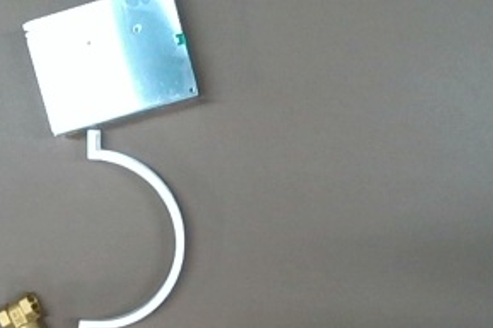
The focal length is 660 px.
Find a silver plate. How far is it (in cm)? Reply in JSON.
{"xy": [110, 57], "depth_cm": 56.1}
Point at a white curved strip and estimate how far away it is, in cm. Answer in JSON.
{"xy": [94, 154], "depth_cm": 58.7}
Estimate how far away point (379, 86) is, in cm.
58.1
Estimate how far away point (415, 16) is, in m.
0.571
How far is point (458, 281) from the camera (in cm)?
59.4
